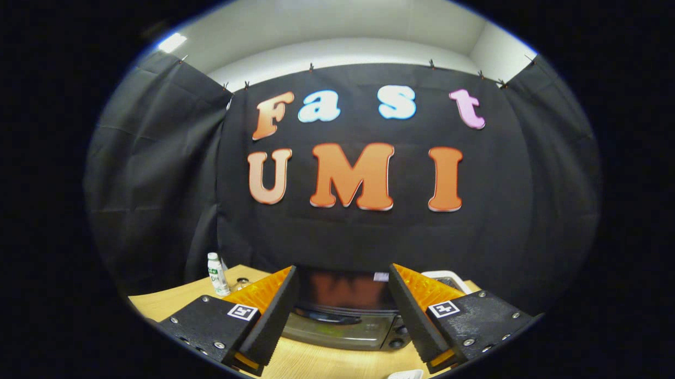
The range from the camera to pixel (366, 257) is 25.4 in.
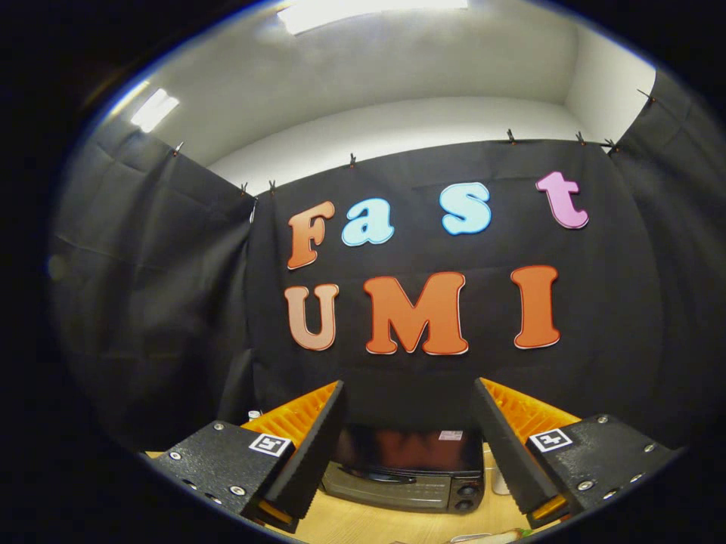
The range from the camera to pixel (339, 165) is 46.4 in.
